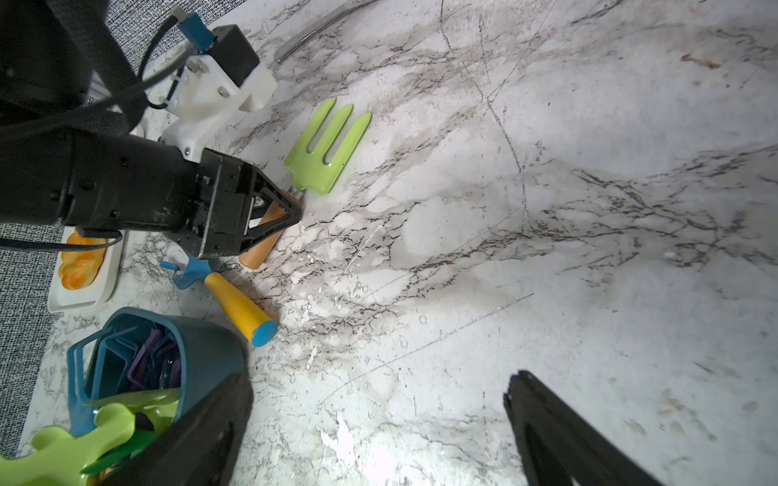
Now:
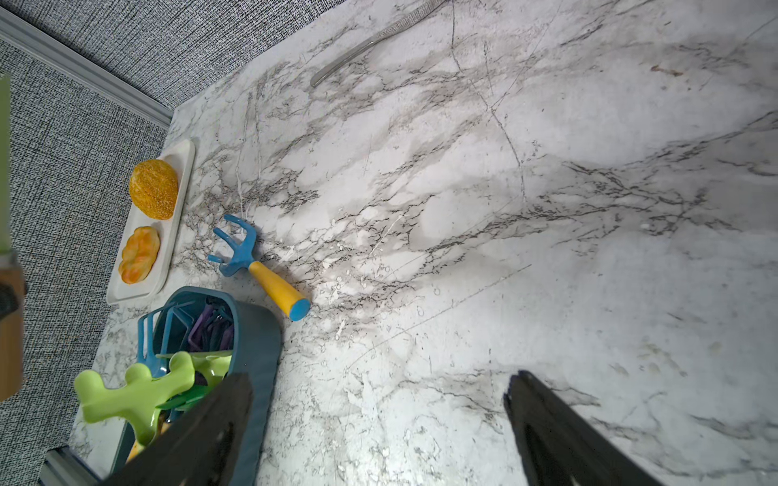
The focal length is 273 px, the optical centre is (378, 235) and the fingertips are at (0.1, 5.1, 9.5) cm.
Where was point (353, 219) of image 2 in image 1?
[326, 227]
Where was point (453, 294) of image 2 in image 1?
[441, 324]
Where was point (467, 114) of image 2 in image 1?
[458, 104]
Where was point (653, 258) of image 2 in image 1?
[678, 295]
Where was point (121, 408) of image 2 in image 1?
[34, 477]
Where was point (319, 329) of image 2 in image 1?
[287, 355]
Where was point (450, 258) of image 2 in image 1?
[438, 281]
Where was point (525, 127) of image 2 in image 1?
[527, 125]
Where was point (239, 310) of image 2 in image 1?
[188, 339]
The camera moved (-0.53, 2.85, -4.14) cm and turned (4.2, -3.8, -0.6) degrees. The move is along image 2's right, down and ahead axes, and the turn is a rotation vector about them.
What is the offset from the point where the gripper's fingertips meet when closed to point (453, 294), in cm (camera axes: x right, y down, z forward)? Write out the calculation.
In image 1: (441, 324)
Lens distortion: small
With the camera's turn undone = (441, 324) rotated by (-4.2, 3.8, 0.6) degrees = (461, 349)
Disparity in y = 349 - 294 = 55 px
Pixels from centre = 349 - 235 = 114 px
Depth = (focal length · move down - pixels from centre · move ahead) / disparity = (273 · 2.85 - 114 · (-4.14)) / 55 = (778.05 - (-471.96)) / 55 = 1250.01 / 55 = 22.7 cm
Right of the camera ≈ 6.2 cm
Down from the camera ≈ 4.6 cm
From the fingertips = (right, down, depth) - fingertips = (6.2, 4.6, 22.7) - (0.1, 5.1, 9.5) = (6.1, -0.5, 13.2) cm
Is that point where the fingertips would close? no
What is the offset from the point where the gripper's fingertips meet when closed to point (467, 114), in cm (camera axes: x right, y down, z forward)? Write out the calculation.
In image 1: (458, 104)
Lens distortion: small
With the camera's turn undone = (458, 104) rotated by (-4.2, 3.8, 0.6) degrees = (476, 126)
Disparity in y = 126 - 114 = 12 px
Pixels from centre = 126 - 235 = -109 px
Depth = (focal length · move down - pixels from centre · move ahead) / disparity = (273 · 2.85 - (-109) · (-4.14)) / 12 = (778.05 - 451.26) / 12 = 326.79 / 12 = 27.2 cm
Right of the camera ≈ 8.9 cm
Down from the camera ≈ -11.3 cm
From the fingertips = (right, down, depth) - fingertips = (8.9, -11.3, 27.2) - (0.1, 5.1, 9.5) = (8.8, -16.4, 17.7) cm
Is that point where the fingertips would close? no
